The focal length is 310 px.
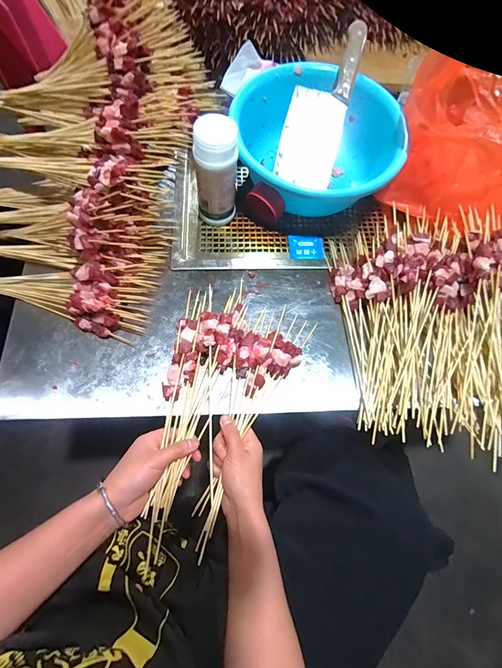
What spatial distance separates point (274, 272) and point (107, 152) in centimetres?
29.4

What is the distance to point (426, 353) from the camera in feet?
1.423

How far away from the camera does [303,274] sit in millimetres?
509

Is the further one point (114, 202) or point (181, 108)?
point (181, 108)

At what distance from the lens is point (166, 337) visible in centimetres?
46.0

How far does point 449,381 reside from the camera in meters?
0.427

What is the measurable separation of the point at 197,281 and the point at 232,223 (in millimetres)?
142

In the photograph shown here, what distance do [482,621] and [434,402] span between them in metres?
0.839

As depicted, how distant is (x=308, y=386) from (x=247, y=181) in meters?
0.410

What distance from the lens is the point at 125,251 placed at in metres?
0.448

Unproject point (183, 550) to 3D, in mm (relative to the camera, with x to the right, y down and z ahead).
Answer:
(-86, 274, 390)

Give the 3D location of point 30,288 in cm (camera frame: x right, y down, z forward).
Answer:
(-32.4, -6.7, 45.4)

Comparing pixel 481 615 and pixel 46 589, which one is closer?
pixel 46 589

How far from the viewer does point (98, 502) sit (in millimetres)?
324

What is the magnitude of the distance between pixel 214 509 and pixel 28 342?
0.346m

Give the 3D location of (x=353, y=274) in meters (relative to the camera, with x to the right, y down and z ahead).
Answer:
(0.163, -0.095, 0.488)

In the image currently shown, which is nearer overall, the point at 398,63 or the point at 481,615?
the point at 398,63

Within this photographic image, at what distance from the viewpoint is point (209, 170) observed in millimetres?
439

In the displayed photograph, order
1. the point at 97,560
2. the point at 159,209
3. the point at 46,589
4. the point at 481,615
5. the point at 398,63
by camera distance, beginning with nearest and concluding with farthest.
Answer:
the point at 46,589, the point at 97,560, the point at 159,209, the point at 398,63, the point at 481,615

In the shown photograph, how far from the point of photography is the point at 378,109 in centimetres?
53.7

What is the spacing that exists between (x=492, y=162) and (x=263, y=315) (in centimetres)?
37.7

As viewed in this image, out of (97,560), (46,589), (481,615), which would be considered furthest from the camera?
(481,615)

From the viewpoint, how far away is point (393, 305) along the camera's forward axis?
0.455 metres
